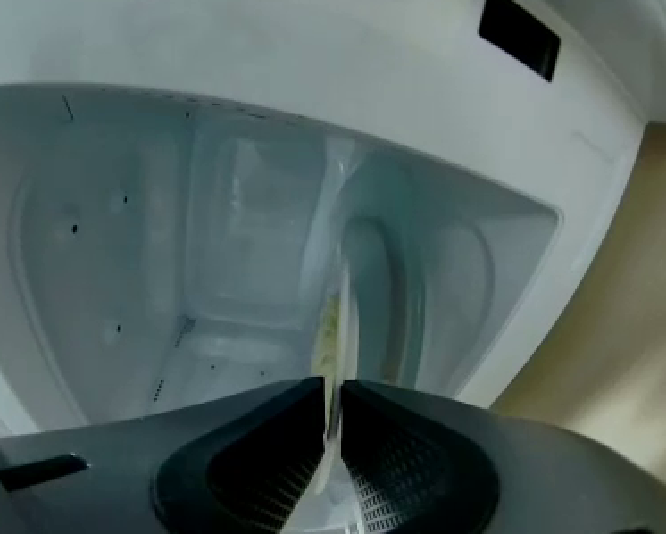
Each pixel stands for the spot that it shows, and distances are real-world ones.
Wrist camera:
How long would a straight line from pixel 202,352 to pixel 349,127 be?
It's about 35.7 centimeters.
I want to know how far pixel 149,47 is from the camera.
Its depth is about 4.5 centimeters.
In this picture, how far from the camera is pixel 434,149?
Depth: 7.3 centimeters.
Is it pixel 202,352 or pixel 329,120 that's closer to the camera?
Pixel 329,120 is closer.
